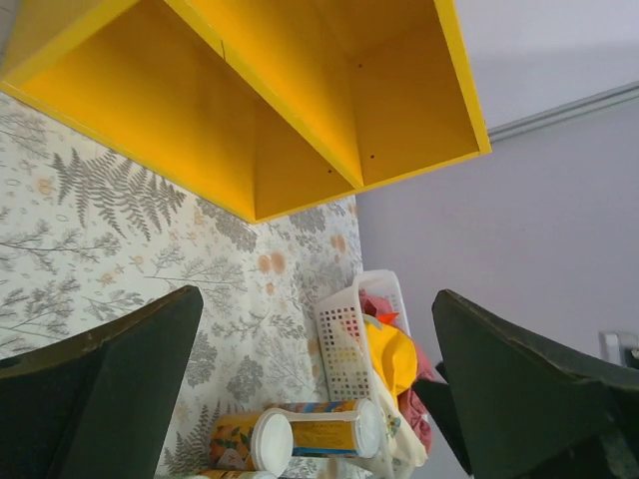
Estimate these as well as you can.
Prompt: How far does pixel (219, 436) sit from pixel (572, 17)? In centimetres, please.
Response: 86.4 cm

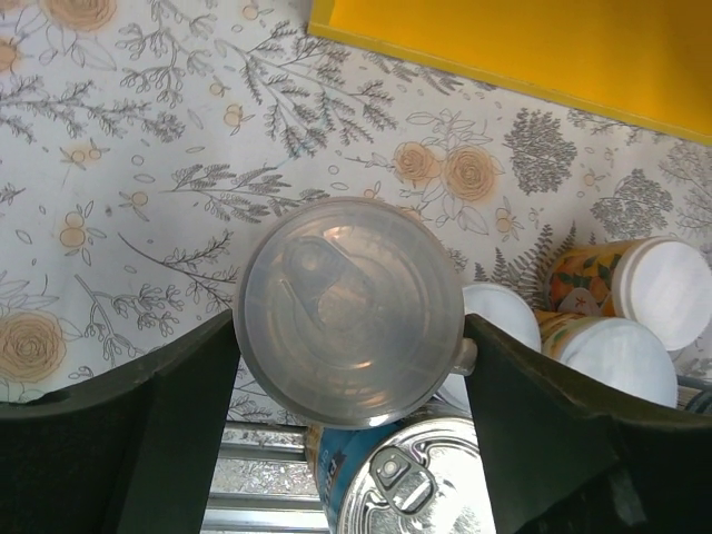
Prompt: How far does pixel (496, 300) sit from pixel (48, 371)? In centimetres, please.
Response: 24.9 cm

